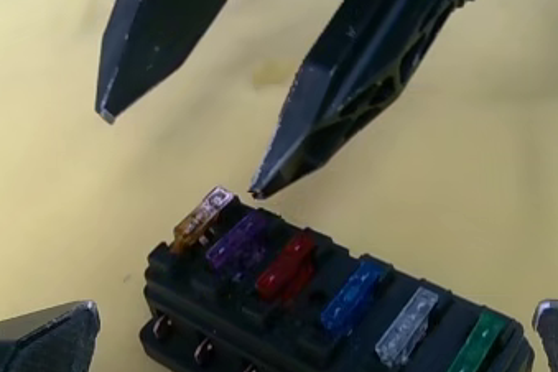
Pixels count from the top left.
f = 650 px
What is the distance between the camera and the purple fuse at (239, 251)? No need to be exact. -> That's 17 centimetres.
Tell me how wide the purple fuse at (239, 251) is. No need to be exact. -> Something like 1 centimetre.
